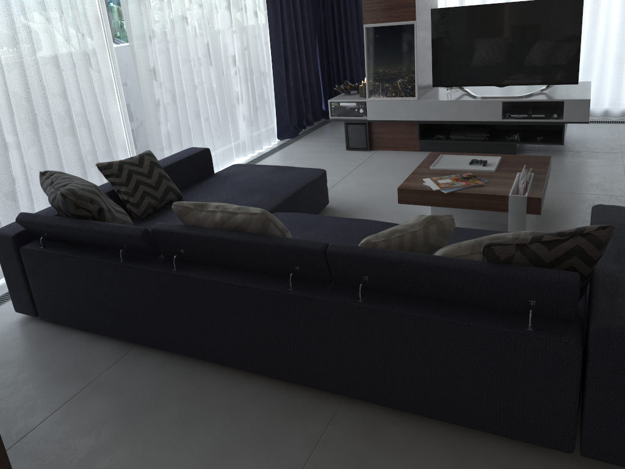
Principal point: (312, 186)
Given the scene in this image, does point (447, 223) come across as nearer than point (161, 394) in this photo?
Yes

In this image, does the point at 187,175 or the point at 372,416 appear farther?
the point at 187,175

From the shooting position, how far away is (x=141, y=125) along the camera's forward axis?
449 centimetres

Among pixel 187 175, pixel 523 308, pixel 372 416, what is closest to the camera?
pixel 523 308

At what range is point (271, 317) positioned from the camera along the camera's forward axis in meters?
2.05

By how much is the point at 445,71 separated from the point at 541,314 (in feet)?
11.9

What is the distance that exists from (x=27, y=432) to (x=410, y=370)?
4.80 feet

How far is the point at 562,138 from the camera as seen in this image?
4.51 meters

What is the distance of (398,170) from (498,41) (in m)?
1.41

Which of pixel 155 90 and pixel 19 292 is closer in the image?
pixel 19 292

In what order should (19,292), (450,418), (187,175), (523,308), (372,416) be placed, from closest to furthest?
(523,308) → (450,418) → (372,416) → (19,292) → (187,175)

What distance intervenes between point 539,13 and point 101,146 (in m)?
3.65

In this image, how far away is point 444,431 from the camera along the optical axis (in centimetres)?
186

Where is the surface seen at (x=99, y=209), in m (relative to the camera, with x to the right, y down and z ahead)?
(-1.01, 0.11, 2.55)

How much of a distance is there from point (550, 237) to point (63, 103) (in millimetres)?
3141

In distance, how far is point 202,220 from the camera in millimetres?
2220

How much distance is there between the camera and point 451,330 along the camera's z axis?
172 centimetres

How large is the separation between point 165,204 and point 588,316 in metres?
2.41

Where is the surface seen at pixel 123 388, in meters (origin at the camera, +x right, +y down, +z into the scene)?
(-0.79, 0.84, 2.24)

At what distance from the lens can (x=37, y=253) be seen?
8.51 ft

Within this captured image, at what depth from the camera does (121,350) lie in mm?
2495

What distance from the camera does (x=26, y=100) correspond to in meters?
3.34

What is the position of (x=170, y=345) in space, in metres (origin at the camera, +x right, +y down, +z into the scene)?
(-0.63, 0.70, 2.38)
